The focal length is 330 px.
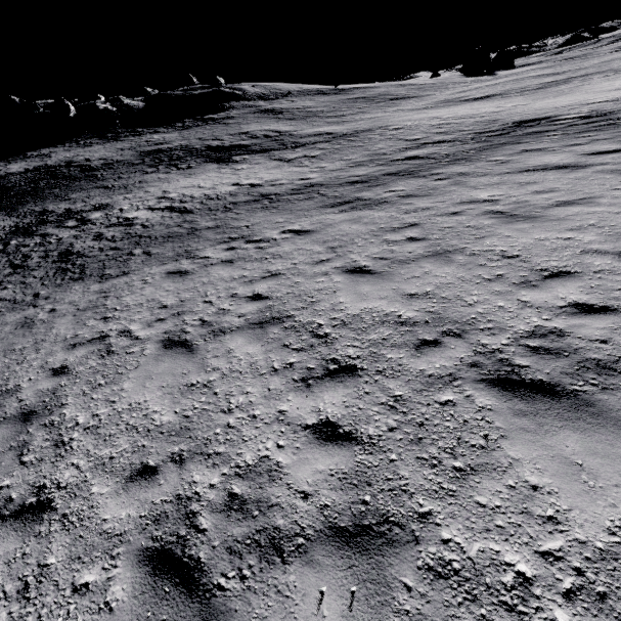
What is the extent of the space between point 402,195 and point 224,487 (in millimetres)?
10879

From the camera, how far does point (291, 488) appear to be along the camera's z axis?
11.2ft

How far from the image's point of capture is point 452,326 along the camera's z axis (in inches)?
196

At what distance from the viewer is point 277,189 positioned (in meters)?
16.7

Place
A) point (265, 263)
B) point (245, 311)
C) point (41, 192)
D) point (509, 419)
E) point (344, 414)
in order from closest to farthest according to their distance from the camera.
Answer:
point (509, 419) < point (344, 414) < point (245, 311) < point (265, 263) < point (41, 192)

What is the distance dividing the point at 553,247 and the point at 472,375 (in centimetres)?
406

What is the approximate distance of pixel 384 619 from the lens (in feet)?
7.84

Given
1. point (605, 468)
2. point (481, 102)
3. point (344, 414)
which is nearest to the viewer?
point (605, 468)

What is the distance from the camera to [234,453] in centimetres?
394

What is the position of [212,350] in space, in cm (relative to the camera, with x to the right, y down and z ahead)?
(-177, 72, 594)

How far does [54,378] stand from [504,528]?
753 centimetres

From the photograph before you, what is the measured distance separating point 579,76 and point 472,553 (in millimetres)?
50103

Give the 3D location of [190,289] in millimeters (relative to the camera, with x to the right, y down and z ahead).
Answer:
(-3114, -556, 8610)

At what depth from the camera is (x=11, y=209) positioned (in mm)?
24628

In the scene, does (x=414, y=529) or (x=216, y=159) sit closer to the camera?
(x=414, y=529)

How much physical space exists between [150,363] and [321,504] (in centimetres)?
425

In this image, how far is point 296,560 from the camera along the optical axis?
2.85m

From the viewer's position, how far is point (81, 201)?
76.3 feet

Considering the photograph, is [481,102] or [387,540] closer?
[387,540]

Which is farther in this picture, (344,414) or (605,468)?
(344,414)

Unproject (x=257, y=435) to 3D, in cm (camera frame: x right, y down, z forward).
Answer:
(-66, 156, 409)

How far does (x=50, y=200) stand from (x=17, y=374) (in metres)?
24.3

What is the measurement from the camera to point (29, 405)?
5.80 meters
